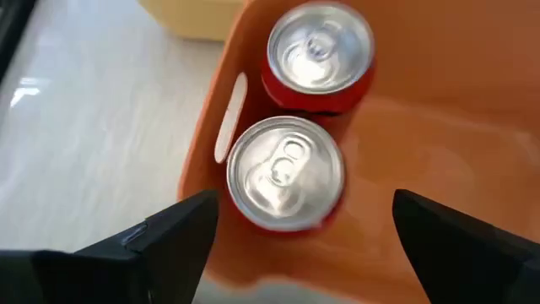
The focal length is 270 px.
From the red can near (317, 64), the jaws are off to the left as seen in the photo.
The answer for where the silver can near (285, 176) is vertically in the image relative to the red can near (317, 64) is down.
